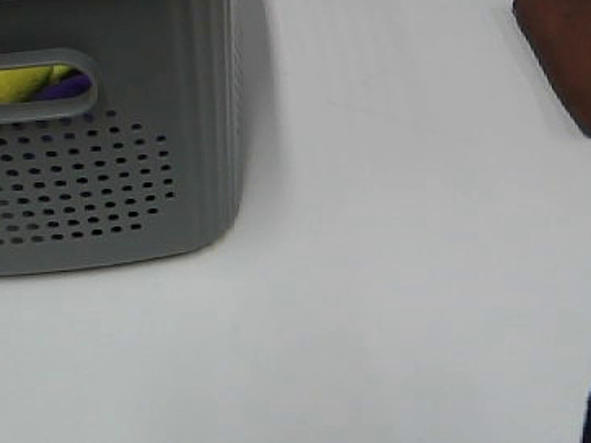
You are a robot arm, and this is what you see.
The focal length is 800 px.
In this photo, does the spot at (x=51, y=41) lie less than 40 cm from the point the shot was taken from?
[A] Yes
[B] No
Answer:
A
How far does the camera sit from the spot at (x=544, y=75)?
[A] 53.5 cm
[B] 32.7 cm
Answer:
A
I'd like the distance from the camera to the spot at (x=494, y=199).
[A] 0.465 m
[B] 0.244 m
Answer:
A
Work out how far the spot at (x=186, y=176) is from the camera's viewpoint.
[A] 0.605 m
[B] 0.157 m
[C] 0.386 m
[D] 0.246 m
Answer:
C
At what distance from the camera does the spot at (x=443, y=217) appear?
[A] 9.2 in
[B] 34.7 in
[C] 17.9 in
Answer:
C
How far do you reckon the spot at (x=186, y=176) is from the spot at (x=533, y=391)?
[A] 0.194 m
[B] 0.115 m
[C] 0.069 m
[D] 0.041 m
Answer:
A
